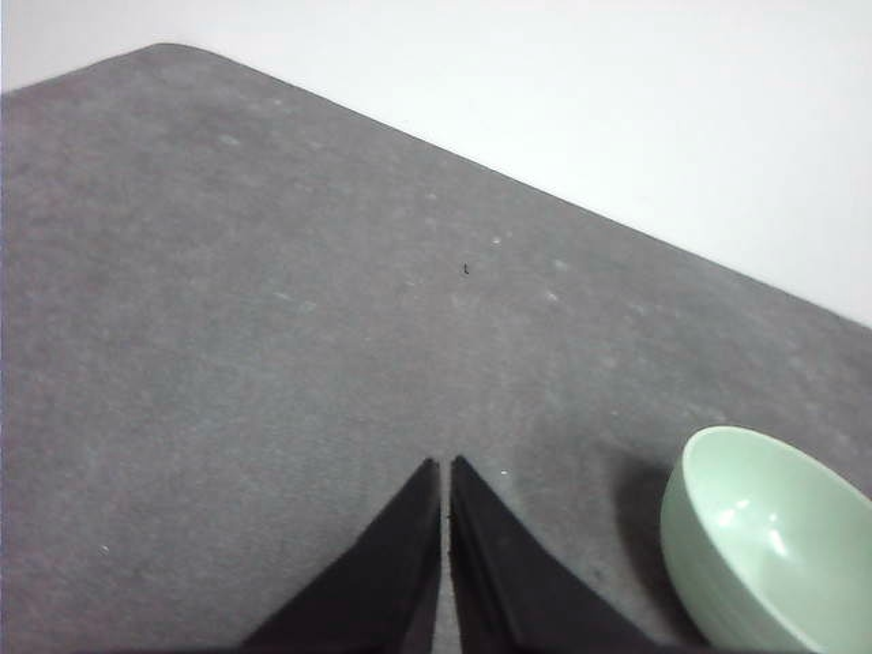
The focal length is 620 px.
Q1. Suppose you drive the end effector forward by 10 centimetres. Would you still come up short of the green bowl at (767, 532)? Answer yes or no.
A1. Yes

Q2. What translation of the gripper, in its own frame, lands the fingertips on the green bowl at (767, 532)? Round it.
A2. Right 17 centimetres; down 15 centimetres; forward 17 centimetres

